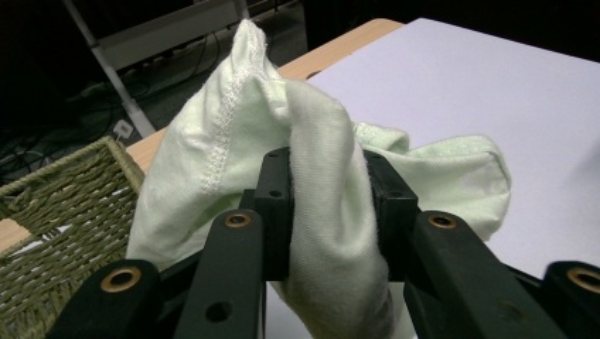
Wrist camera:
**Which one is less deep in the scene, the spot at pixel (10,126) or the spot at pixel (210,109)? Return JSON.**
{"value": "spot at pixel (210,109)"}

**How far does the spot at pixel (64,288) lie from the point of view of this shot, in cm? Return JSON.**
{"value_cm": 27.5}

**Depth of the spot at pixel (442,100) from the viewer, in cm? Return JSON.**
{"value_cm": 40.5}

**Give the 3D distance separating the spot at pixel (391,108) and the spot at pixel (29,84). I need it in cm. Return JSON.**
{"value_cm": 157.1}

